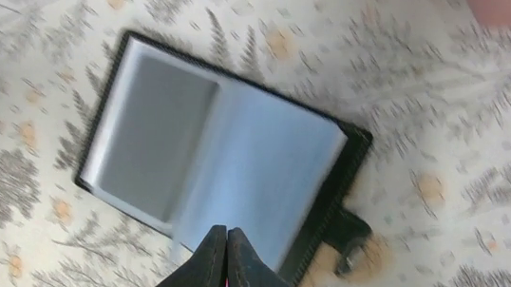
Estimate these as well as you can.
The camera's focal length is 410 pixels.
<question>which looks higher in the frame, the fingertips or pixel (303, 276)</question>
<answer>the fingertips</answer>
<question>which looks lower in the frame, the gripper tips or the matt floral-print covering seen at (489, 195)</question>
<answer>the gripper tips</answer>
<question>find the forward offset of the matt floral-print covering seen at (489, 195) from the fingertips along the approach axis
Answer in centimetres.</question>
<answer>about 4.0 cm</answer>
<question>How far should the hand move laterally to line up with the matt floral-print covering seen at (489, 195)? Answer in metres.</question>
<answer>0.125 m right</answer>
